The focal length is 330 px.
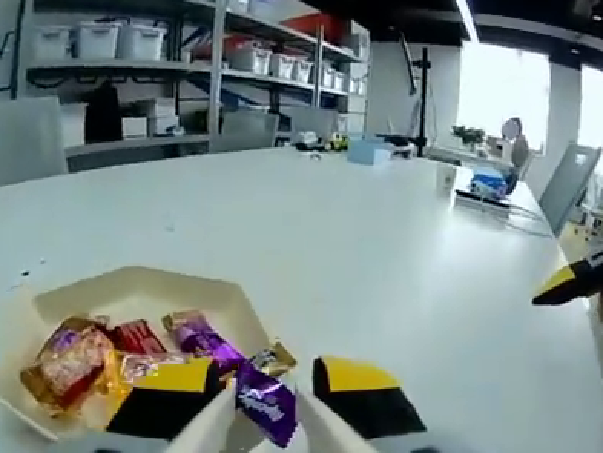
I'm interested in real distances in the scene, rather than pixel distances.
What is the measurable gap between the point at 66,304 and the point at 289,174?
78.4 centimetres

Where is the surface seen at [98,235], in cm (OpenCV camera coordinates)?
(-29.7, 1.6, 41.2)

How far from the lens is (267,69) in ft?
9.140

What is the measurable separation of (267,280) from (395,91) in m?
5.545

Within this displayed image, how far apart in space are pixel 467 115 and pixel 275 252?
5480 mm

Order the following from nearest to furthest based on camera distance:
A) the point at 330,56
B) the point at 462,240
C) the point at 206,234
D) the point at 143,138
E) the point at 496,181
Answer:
the point at 206,234 < the point at 462,240 < the point at 496,181 < the point at 143,138 < the point at 330,56

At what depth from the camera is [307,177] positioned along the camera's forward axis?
3.073 ft

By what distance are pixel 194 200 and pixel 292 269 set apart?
32.2 cm

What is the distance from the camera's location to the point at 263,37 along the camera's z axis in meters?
3.075

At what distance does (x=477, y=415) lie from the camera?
18.9 centimetres

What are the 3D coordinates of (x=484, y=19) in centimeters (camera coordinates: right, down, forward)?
(287.8, -303.6, 357.7)

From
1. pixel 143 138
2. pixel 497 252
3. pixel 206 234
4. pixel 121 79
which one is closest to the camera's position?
pixel 206 234

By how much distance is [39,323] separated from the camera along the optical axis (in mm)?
196

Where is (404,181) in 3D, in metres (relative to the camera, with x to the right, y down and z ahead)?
(0.339, -0.142, 1.020)

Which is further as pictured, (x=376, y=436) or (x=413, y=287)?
(x=413, y=287)

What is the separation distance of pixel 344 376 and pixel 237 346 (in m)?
0.169

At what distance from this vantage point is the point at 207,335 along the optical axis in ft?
0.727

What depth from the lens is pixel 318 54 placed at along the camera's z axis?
325.9 centimetres

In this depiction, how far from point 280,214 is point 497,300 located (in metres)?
0.393

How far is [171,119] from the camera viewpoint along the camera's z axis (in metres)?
2.326

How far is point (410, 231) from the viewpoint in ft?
1.860

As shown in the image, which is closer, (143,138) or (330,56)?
(143,138)

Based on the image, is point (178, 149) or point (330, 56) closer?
point (178, 149)
